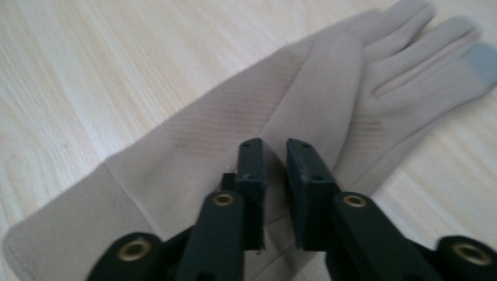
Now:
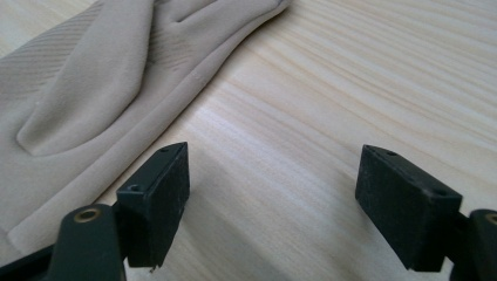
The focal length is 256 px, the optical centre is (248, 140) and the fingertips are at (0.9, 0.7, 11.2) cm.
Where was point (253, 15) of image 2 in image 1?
[457, 105]
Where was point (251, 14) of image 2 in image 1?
[455, 104]
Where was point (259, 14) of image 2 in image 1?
[463, 103]
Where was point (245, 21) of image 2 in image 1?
[446, 111]
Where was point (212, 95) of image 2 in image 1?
[390, 187]
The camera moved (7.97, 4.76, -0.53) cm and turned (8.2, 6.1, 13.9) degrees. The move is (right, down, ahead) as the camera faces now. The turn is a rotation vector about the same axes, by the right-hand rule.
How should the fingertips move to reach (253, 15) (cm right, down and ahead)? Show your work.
In image 1: (457, 105)
Lens distortion: small
Corrected for the turn = (457, 105) rotated by (-8.2, -6.1, -13.9) degrees = (403, 101)
Parallax in x = 403 - 253 = 150 px
Pixels from centre = 403 - 248 = 155 px
Depth = (focal length · move right - pixels from centre · move ahead) / parallax = (256 · 7.97 - 155 · (-0.53)) / 150 = (2040.32 - (-82.15)) / 150 = 2122.47 / 150 = 14.1 cm
Right of the camera = (x - centre x) · depth / focal length = (253 - 248) · 14.1 / 256 = 0.3 cm
Down from the camera = (y - centre y) · depth / focal length = (15 - 140) · 14.1 / 256 = -6.9 cm
From the fingertips = (right, down, depth) - fingertips = (0.3, -6.9, 14.1) - (0.9, 0.7, 11.2) = (-0.6, -7.6, 2.9) cm
Would the fingertips close on that exact spot? no
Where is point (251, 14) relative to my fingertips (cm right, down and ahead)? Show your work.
In image 1: (455, 104)
Lens distortion: small
Corrected for the turn = (455, 104) rotated by (-8.2, -6.1, -13.9) degrees = (401, 101)
Parallax in x = 401 - 251 = 150 px
Pixels from centre = 401 - 248 = 153 px
Depth = (focal length · move right - pixels from centre · move ahead) / parallax = (256 · 7.97 - 153 · (-0.53)) / 150 = (2040.32 - (-81.09)) / 150 = 2121.41 / 150 = 14.1 cm
Right of the camera = (x - centre x) · depth / focal length = (251 - 248) · 14.1 / 256 = 0.2 cm
Down from the camera = (y - centre y) · depth / focal length = (14 - 140) · 14.1 / 256 = -6.9 cm
From the fingertips = (right, down, depth) - fingertips = (0.2, -6.9, 14.1) - (0.9, 0.7, 11.2) = (-0.7, -7.6, 2.9) cm
Would the fingertips close on that exact spot? no
